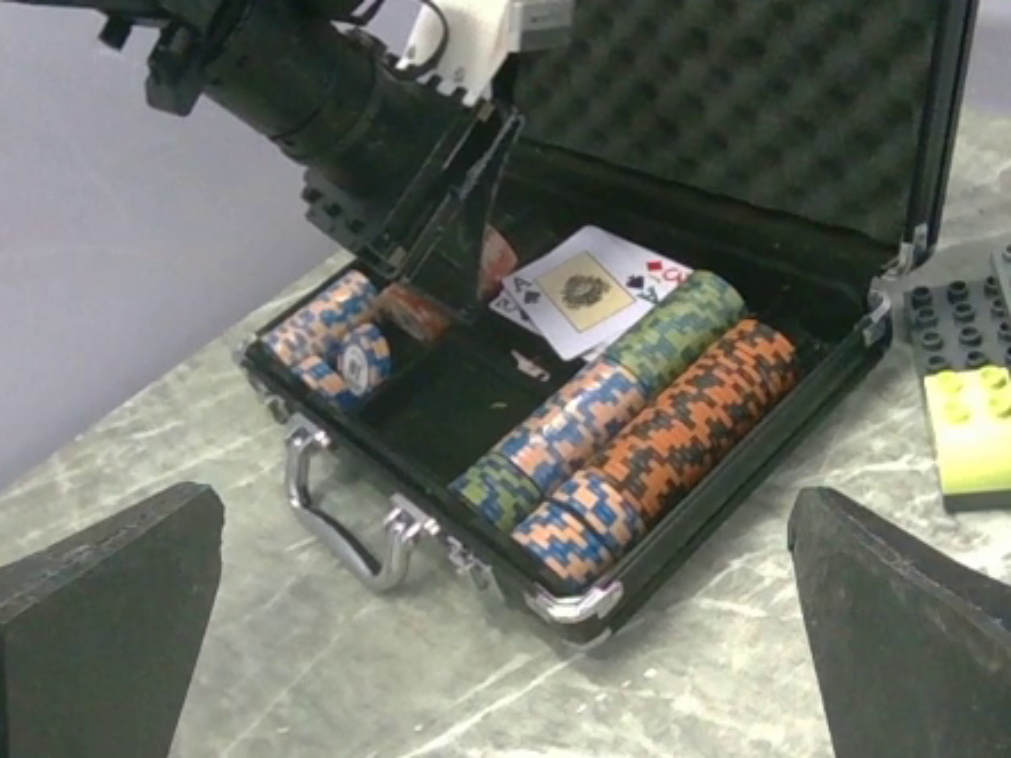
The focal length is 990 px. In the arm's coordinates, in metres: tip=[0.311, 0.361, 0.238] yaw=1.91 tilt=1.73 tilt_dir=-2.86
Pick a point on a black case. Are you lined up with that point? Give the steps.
Black case: at (740, 108)
Spot straight below the gripper: below the image
Gap right in the image ≈ 0.068 m
Gap up in the image ≈ 0.362 m
Image right, in the arm's axes = (cos(yaw), sin(yaw)) = (cos(1.91), sin(1.91)) = (-0.333, 0.943)
Image up, in the arm's axes = (-sin(yaw), cos(yaw)) = (-0.943, -0.333)
Move = gap right × image right + gap up × image up = 0.068 × (-0.333, 0.943) + 0.362 × (-0.943, -0.333) = (-0.364, -0.056) m
Goal = tip + move = (0.311, 0.361) + (-0.364, -0.056) = (-0.053, 0.305) m
Length of the move = √((-0.364)² + (-0.056)²) = 0.368 m
Lined up (within 0.02 m)? 0.368 ≥ 0.02, so no
